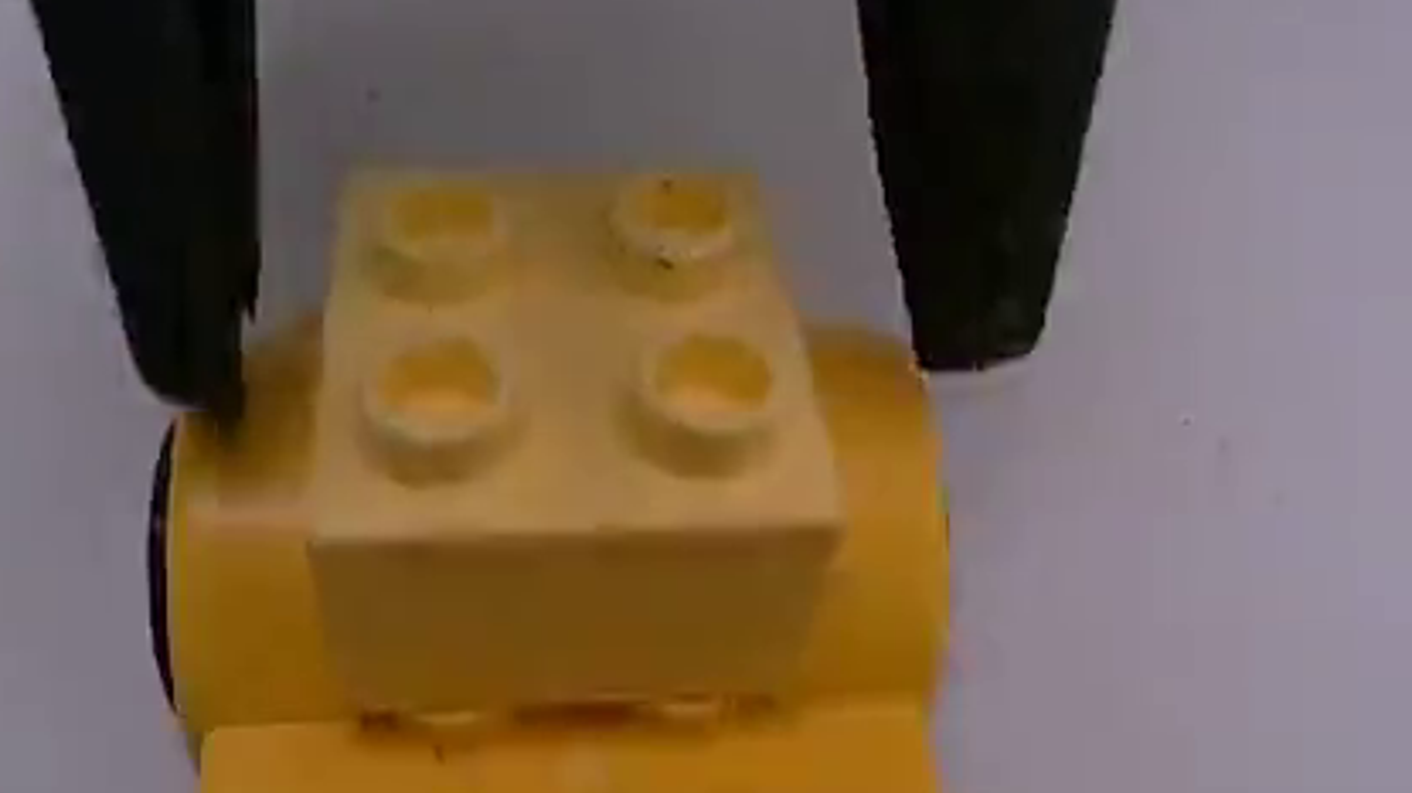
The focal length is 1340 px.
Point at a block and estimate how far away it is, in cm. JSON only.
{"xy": [576, 505], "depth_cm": 8.0}
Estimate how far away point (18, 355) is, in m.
0.143
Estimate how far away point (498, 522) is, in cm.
7.9
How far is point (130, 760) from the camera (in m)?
0.114
